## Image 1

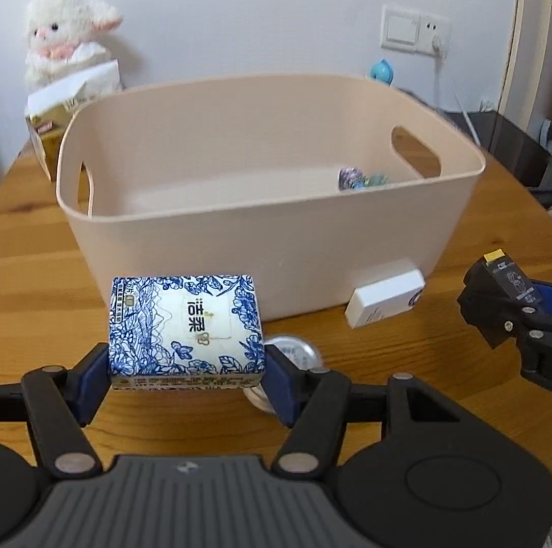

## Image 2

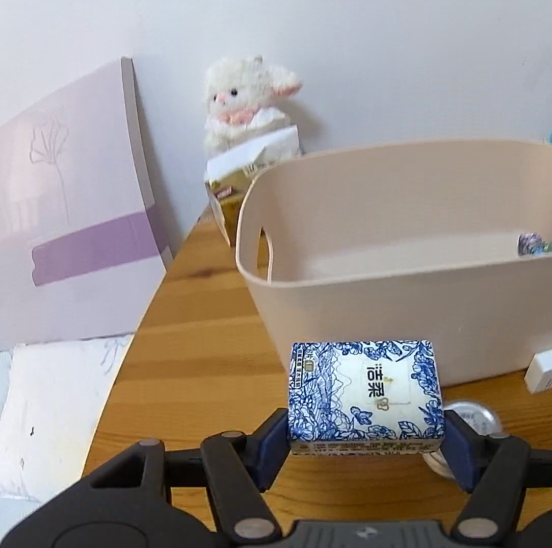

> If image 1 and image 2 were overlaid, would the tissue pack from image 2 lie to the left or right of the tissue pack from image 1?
right
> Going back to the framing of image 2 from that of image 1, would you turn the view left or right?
left
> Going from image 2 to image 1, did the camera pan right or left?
right
